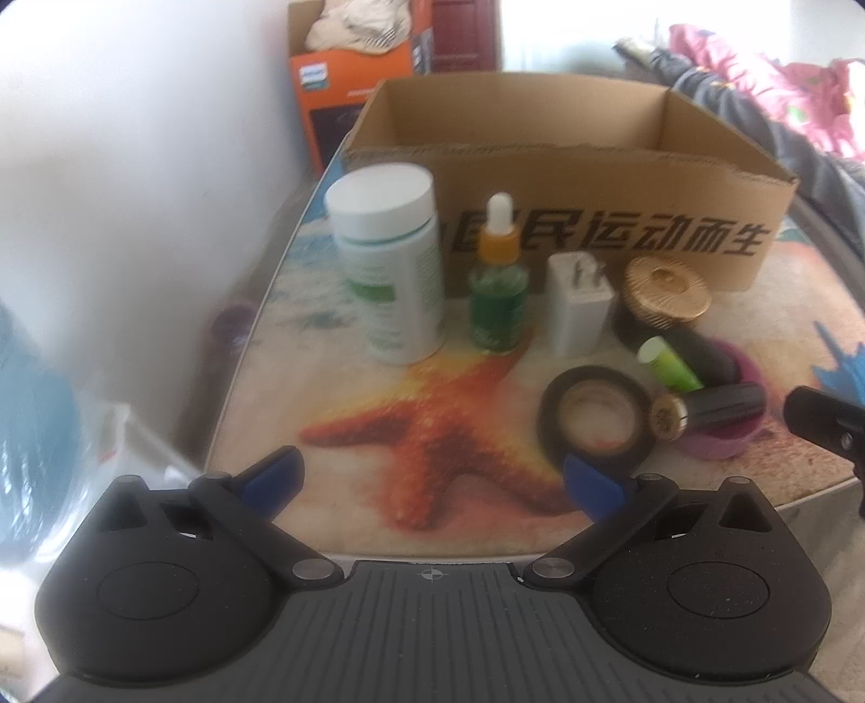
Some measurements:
> How wide is the white bottle at (x=379, y=208), for grasping purposes?
Somewhere near 47mm.
> Do you know how wide the dropper bottle at (x=500, y=279) is?
Around 29mm, I'd say.
> which one closer to camera, the white bottle at (x=379, y=208) or the dropper bottle at (x=500, y=279)?
Closer: the white bottle
